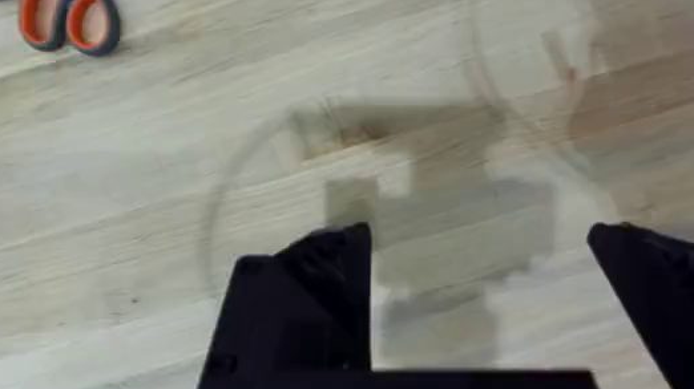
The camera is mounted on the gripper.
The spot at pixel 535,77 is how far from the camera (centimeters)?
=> 39.3 centimeters.
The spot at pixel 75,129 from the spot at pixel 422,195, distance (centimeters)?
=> It comes to 29.8 centimeters.
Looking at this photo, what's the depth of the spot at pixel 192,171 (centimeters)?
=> It's about 41.8 centimeters away.
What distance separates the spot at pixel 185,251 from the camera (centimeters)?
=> Close to 42.3 centimeters.
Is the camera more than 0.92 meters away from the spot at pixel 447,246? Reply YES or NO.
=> NO
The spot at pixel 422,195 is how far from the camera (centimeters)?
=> About 40.9 centimeters from the camera.
